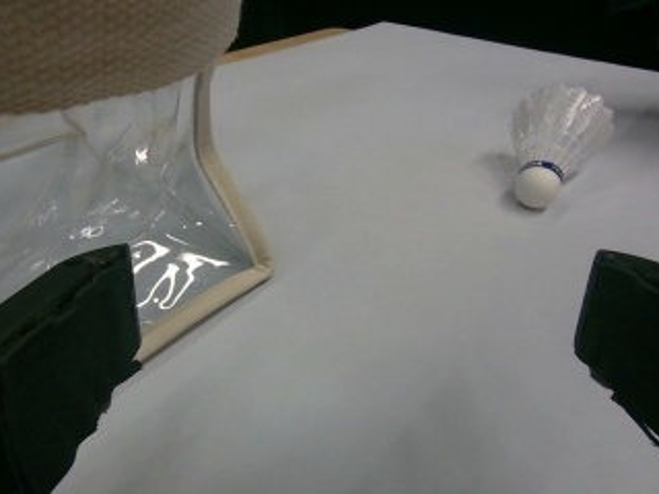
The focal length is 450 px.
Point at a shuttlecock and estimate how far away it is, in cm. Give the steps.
Pixel: (561, 134)
Opposite edges: (515, 110), (580, 167)
Span in the image = sqrt((580 - 515)**2 + (167 - 110)**2) = 86 px
True span ~ 5.7 cm
Depth = focal length * true span / span in the image = 450 * 5.7 / 86 = 29.8 cm
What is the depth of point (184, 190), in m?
0.29
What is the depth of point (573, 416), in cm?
16.8
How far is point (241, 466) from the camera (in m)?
0.15
